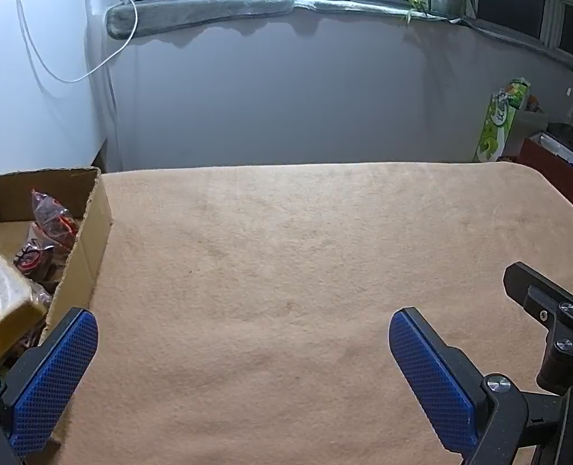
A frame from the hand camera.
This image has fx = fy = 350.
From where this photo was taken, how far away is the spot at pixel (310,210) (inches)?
I'd say 14.8 in.
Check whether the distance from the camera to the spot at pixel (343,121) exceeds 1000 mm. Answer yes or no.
No
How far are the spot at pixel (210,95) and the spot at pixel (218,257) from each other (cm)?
That's roughly 56.9 cm.
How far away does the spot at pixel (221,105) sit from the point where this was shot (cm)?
The depth is 77.3 cm.
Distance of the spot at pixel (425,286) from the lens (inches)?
The camera is 11.9 in from the spot at pixel (425,286).
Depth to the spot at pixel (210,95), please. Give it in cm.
The spot at pixel (210,95) sits about 75.3 cm away.
